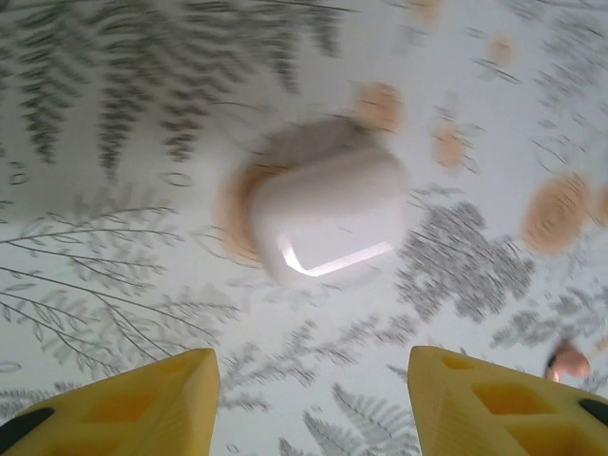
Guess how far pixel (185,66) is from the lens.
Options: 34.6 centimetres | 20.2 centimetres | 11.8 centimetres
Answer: 11.8 centimetres
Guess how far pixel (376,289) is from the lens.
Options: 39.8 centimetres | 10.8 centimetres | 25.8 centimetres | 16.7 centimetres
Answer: 16.7 centimetres
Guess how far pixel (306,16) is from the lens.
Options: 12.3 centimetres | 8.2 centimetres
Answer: 12.3 centimetres
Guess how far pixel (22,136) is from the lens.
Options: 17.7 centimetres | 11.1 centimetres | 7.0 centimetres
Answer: 11.1 centimetres
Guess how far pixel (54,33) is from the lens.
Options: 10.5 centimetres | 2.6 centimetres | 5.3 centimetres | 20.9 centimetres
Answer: 10.5 centimetres
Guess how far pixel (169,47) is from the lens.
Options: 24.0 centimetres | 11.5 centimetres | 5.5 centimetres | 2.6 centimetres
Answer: 11.5 centimetres
